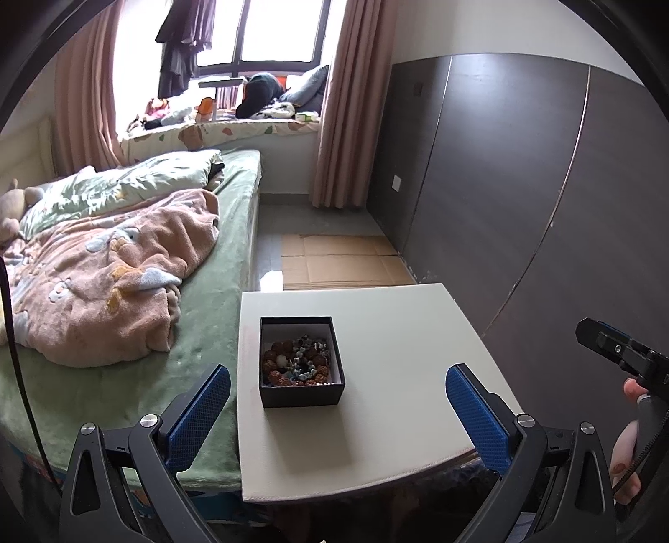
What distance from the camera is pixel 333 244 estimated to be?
4.847 feet

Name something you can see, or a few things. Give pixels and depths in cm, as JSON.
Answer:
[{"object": "square black cardboard box", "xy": [301, 362], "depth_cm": 33.9}, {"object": "pale rectangular table", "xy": [397, 375], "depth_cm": 37.2}]

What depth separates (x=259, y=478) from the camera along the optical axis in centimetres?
22.9

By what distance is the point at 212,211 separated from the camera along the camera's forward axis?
25.81 inches

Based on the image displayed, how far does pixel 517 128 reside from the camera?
0.554 m

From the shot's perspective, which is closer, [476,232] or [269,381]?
[269,381]

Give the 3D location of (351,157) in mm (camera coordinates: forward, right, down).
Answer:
(1554, 103, -888)

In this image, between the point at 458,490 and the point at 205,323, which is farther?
the point at 458,490

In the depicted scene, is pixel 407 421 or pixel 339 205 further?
pixel 339 205

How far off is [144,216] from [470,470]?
3.821ft

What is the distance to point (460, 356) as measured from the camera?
0.407m

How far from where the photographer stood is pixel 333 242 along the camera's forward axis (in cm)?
149.5

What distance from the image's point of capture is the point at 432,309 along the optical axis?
0.492 metres

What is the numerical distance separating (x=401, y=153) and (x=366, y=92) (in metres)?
0.495

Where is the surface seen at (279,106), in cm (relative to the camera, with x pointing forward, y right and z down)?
(151.7, -42.6, -136.9)

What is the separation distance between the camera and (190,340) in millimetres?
360

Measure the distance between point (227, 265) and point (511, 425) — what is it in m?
0.556

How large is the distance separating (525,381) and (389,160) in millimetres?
1459
